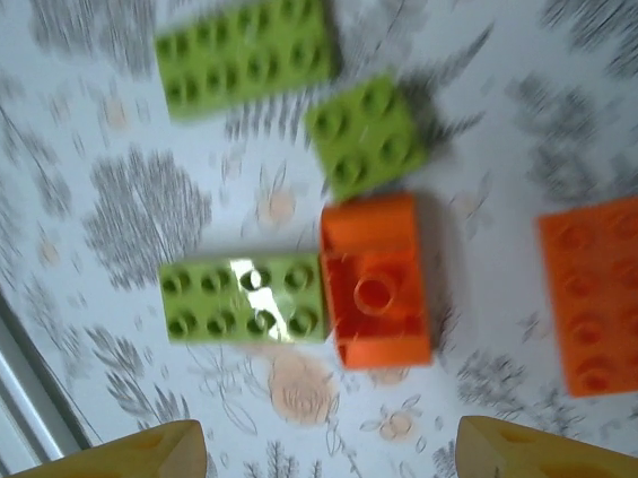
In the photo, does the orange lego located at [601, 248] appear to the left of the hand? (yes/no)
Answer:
No.
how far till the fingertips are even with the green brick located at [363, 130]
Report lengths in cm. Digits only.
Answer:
7.6
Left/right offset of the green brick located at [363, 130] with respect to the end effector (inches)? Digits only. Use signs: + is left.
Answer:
-0.5
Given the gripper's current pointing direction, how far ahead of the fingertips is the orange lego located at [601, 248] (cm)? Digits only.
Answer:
5.9
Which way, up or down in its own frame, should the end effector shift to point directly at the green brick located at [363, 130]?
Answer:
up
